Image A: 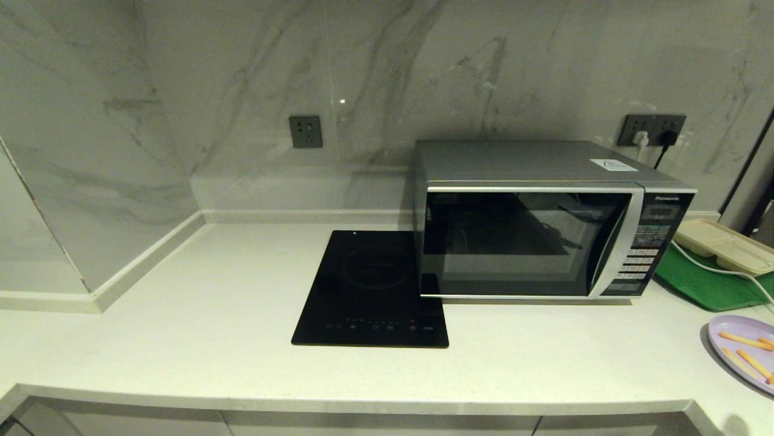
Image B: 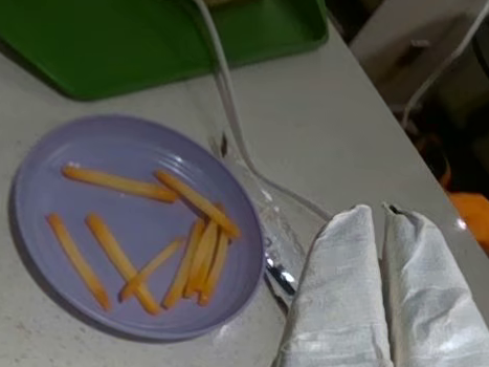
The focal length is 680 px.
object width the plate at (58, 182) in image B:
18.7 cm.
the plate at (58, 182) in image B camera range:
48.6 cm.
